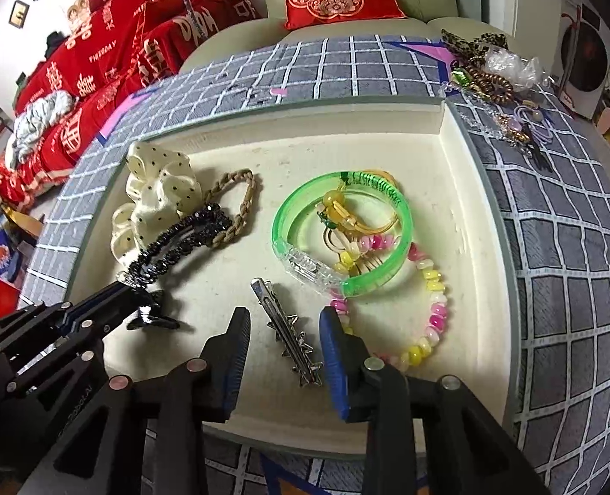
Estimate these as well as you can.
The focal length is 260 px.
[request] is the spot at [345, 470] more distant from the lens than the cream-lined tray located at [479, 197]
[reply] No
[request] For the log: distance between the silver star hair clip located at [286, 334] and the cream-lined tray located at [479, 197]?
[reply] 131 mm
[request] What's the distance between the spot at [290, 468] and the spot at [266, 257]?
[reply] 125 mm
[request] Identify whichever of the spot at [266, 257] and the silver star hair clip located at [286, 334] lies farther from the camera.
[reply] The spot at [266, 257]
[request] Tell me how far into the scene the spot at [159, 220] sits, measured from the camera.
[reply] 159 mm
